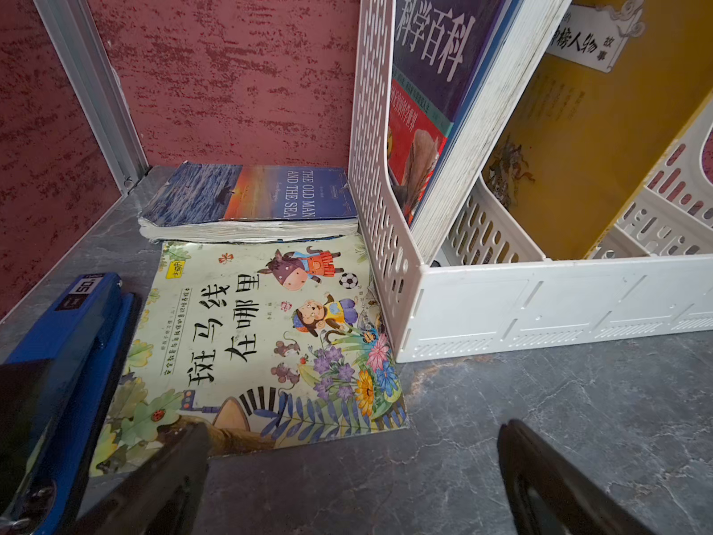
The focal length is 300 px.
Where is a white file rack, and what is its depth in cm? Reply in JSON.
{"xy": [688, 262], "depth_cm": 20.0}
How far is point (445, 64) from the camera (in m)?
0.201
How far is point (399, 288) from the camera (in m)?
0.210
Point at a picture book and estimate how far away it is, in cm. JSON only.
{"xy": [260, 355], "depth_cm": 21.7}
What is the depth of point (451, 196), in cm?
22.9
